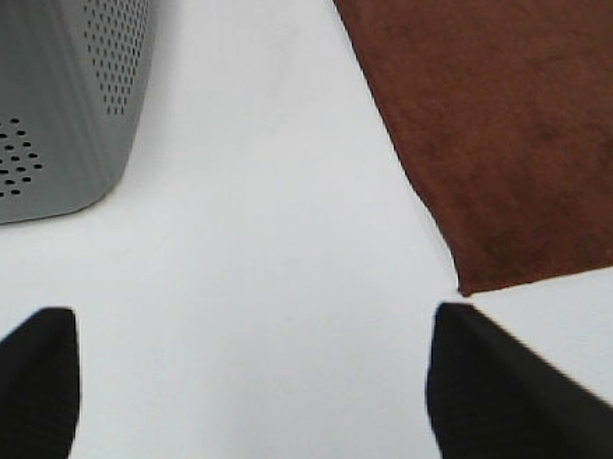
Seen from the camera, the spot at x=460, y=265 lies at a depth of 42.9 cm.
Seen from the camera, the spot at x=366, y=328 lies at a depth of 40.5 cm.
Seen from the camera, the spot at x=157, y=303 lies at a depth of 41.6 cm.
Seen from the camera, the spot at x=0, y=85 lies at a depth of 35.1 cm.
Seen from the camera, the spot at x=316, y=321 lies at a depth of 40.8 cm.
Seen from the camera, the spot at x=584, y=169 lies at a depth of 47.2 cm.
